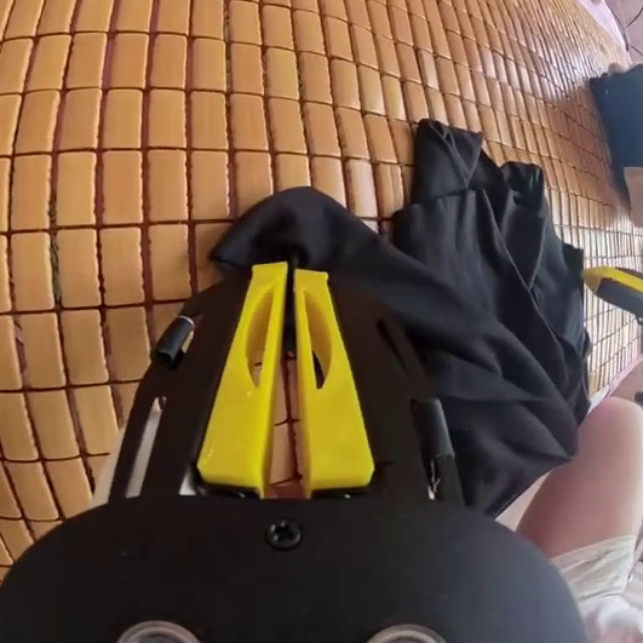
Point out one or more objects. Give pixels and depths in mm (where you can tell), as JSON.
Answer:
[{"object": "black long sleeve", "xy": [487, 303]}, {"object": "bamboo mat", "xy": [76, 74], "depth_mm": 117}]

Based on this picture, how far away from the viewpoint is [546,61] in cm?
31.3

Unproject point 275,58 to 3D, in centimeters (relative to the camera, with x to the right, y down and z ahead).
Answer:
(-2.7, -15.9, 16.6)

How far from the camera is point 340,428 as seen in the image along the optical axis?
0.074 m

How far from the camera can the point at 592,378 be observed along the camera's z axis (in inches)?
15.31

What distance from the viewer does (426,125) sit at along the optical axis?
21.2 centimetres

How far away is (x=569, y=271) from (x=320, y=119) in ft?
0.974

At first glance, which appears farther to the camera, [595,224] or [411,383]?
[595,224]

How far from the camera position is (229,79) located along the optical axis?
15.6 cm

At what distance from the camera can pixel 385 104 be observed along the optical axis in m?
0.205

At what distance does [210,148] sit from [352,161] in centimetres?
8.9

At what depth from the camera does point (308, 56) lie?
0.175m

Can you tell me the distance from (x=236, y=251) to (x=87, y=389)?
10.1 centimetres

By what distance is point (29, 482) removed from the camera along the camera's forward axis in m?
0.128

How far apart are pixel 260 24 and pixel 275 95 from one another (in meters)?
0.056

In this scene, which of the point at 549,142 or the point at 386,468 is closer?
the point at 386,468

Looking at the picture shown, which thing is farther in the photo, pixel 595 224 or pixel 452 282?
pixel 595 224

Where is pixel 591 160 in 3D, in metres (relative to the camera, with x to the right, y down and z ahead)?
(0.402, -0.214, 0.368)
